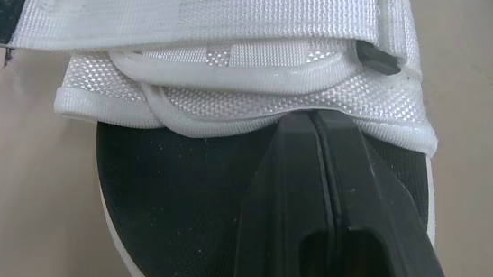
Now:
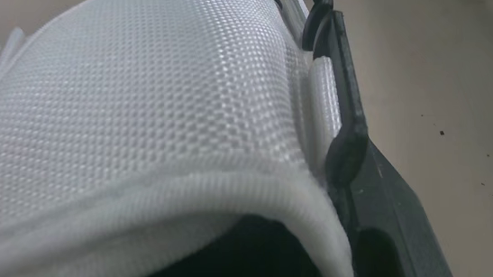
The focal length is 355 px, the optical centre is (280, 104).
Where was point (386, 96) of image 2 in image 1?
out of view
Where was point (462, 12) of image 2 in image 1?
out of view
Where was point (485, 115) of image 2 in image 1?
out of view
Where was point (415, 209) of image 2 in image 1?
on the gripper
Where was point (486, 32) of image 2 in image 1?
out of view
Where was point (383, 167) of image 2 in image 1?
on the gripper
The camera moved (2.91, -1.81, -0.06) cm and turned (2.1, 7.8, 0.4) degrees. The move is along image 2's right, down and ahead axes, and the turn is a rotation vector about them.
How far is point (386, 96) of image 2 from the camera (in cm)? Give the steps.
Match in image 1: out of view, so can't triangulate
Depth by eye ~ 14.5 cm
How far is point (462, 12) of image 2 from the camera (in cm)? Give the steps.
Match in image 1: out of view, so can't triangulate
Depth by eye ~ 18.2 cm
